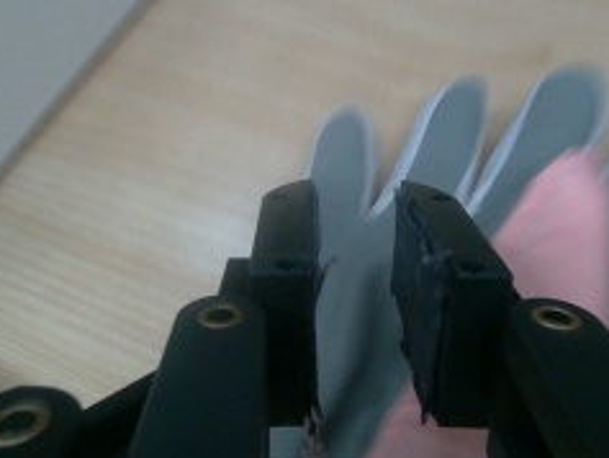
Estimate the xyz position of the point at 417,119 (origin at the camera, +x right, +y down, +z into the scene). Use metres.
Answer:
(0.045, -0.043, 0.219)

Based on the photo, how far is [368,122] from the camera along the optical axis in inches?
8.74

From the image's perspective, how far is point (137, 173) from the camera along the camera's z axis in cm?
22.5

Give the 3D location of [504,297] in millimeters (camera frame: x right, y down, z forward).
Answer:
(27, 9, 75)

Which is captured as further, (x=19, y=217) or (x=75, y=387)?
(x=19, y=217)

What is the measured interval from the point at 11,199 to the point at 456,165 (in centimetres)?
17.6

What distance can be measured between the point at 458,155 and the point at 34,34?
179 mm

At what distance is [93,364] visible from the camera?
0.609ft

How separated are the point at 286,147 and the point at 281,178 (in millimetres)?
15

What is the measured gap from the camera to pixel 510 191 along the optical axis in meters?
0.165

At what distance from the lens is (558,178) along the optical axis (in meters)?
0.161

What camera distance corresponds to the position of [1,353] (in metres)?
0.192

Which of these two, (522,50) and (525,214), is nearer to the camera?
(525,214)

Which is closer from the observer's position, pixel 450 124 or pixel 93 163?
pixel 450 124

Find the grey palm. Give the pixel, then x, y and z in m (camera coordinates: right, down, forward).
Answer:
[456, 142], at (0.049, -0.028, 0.181)

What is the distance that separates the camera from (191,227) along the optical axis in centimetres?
20.8

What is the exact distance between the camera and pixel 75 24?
246mm

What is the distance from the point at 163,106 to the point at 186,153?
31 millimetres
